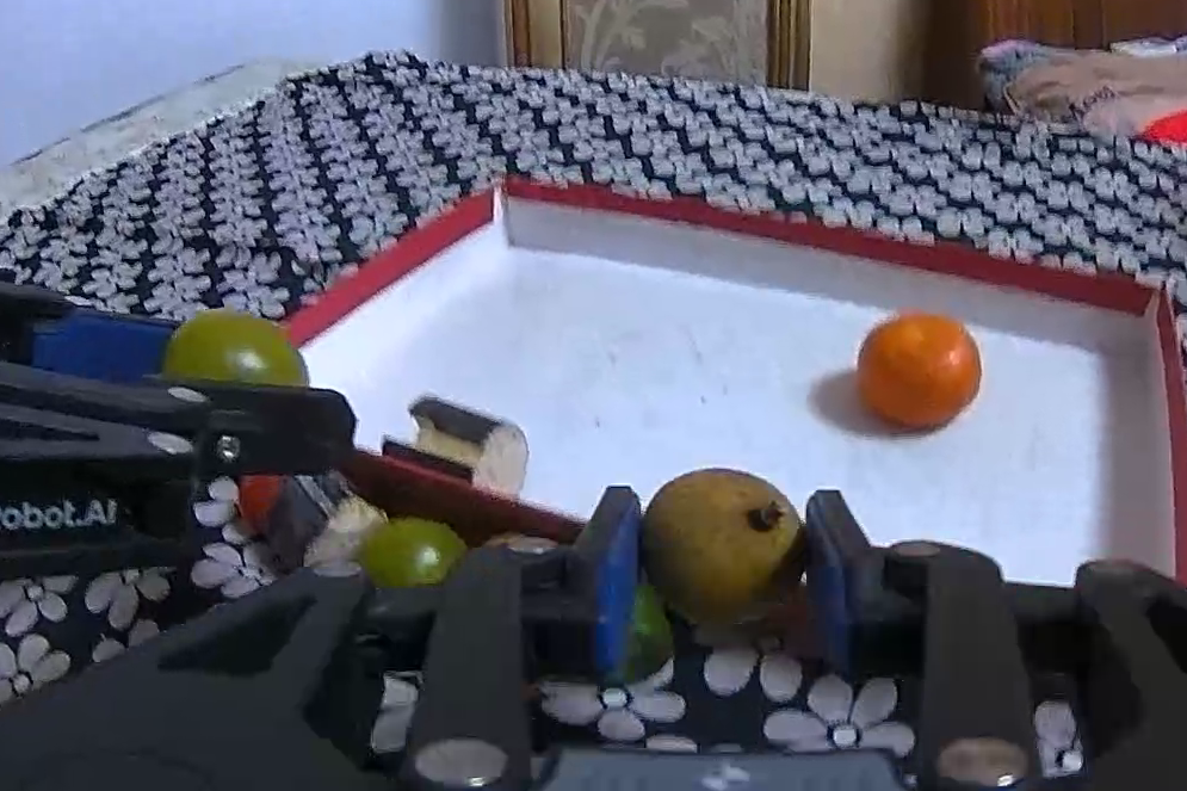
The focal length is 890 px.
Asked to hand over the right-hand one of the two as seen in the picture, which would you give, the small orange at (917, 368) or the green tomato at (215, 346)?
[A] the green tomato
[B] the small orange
B
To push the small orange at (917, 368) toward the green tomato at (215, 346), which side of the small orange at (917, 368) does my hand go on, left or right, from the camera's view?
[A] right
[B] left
A
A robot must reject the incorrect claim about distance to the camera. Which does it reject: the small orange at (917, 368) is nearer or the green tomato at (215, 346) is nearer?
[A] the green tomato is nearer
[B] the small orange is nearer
B
